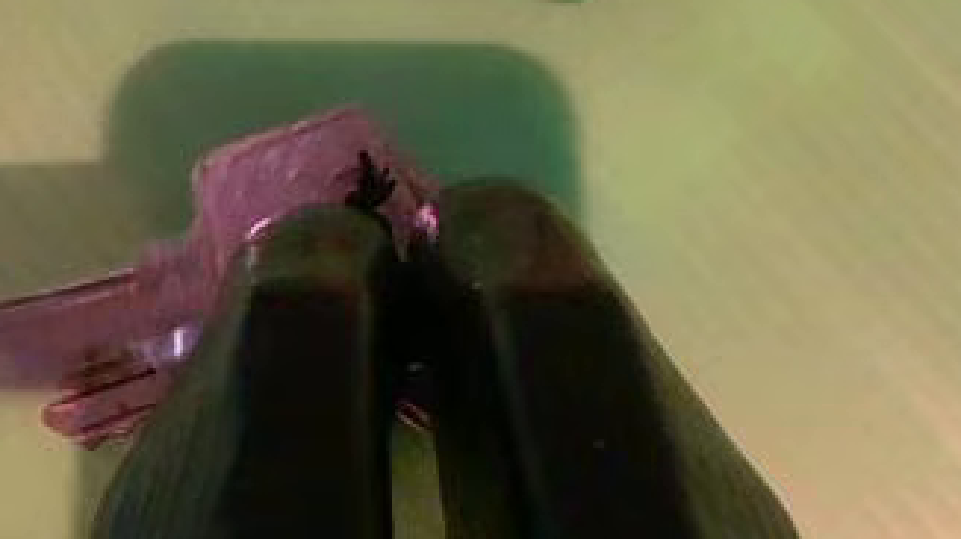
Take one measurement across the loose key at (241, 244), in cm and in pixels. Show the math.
Real span ≈ 4.3 cm
Opposite edges: (17, 391), (391, 148)
Apparent span = sqrt((391 - 17)^2 + (391 - 148)^2) = 446 px
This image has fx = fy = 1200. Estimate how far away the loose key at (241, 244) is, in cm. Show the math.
Depth = focal length * real span / apparent span = 1200 * 4.3 / 446 = 11.6 cm
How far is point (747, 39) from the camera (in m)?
0.120
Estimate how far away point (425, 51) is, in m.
0.122
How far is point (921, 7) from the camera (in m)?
0.120
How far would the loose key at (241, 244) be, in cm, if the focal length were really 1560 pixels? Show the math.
Depth = focal length * real span / apparent span = 1560 * 4.3 / 446 = 15.0 cm
